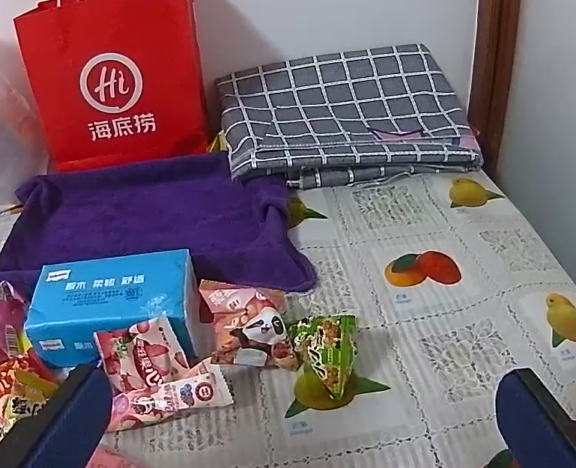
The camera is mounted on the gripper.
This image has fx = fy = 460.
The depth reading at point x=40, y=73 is 509 mm.
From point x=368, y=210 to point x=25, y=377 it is 415 mm.
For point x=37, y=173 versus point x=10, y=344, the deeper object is point x=37, y=173.
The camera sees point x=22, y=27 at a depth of 466 mm.
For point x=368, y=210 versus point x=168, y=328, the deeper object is point x=368, y=210.
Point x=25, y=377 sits 321 mm from the camera.
